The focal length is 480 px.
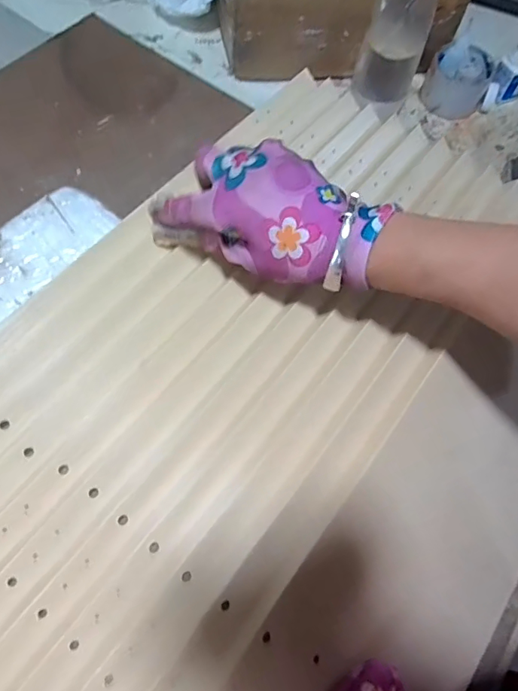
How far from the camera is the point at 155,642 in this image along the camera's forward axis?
0.270 m

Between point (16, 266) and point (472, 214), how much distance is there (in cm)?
38.8

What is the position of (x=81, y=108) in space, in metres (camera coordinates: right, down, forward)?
(-0.227, -0.304, 0.616)

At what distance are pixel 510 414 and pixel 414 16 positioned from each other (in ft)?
1.507

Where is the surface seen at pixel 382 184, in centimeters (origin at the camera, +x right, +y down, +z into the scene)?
(10.9, -14.3, 42.7)

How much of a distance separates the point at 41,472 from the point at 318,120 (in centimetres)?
38.3

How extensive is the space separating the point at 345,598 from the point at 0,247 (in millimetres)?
371

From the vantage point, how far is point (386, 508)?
32.8 cm

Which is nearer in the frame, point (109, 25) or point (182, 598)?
point (182, 598)

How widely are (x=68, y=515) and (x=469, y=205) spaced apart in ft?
1.311

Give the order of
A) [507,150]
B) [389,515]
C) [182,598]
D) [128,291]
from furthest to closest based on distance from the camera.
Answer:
[507,150] → [128,291] → [389,515] → [182,598]

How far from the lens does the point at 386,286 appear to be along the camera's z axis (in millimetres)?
310

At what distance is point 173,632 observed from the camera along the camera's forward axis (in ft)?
0.891

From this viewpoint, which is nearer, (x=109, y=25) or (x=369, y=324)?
(x=369, y=324)

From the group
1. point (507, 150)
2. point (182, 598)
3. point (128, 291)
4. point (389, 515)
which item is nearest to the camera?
point (182, 598)

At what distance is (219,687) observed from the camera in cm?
26.3

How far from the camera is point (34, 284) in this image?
382mm

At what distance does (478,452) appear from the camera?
1.257ft

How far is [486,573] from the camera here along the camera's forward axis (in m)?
0.384

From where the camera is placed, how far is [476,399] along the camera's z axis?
0.380 m

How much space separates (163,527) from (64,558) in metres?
0.059

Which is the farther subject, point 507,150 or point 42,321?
point 507,150

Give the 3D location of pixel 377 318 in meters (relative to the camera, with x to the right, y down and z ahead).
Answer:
(0.093, -0.021, 0.375)
